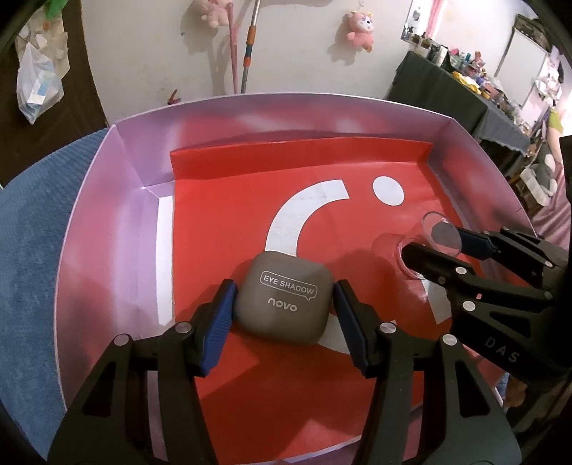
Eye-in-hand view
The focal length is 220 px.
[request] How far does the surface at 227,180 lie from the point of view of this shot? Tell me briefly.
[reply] The depth is 16.8 cm.
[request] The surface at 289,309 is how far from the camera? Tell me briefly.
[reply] Maybe 10.4 cm.
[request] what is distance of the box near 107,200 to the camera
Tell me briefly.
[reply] The camera is 10.2 cm from the box near 107,200.
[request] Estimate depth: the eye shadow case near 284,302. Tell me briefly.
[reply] About 10.6 cm from the camera.
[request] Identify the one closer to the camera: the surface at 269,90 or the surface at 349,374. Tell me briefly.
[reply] Closer: the surface at 349,374
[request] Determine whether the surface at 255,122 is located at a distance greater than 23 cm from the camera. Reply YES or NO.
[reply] NO.
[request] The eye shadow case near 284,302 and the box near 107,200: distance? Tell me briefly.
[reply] Close to 12.0 cm.
